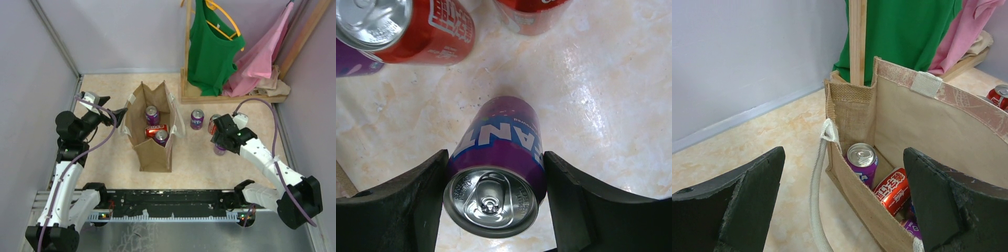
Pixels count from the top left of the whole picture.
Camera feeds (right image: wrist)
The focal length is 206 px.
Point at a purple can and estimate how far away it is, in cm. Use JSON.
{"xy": [862, 162], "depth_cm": 37.4}
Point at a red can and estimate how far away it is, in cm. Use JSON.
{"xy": [895, 190], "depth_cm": 38.6}
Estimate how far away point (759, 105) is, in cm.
65.4
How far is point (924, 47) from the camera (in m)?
0.543
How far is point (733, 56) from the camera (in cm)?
52.9
